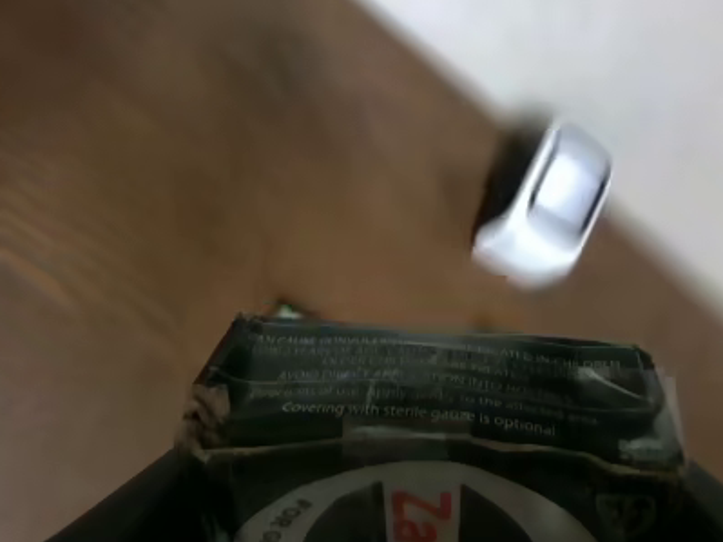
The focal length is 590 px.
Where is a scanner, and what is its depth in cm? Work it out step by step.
Location: (542, 202)
Endpoints: (507, 275), (574, 124)
Size in pixels = √((574 − 507)² + (275 − 124)²) = 165 px
Actual size ≈ 15.2 cm
Depth = focal length × actual size / size in pixels = 590 × 15.2 / 165 = 54.4 cm
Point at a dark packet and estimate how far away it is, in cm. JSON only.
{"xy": [435, 417], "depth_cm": 7.1}
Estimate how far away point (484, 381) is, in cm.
7.7
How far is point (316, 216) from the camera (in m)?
0.47
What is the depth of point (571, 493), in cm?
7.1
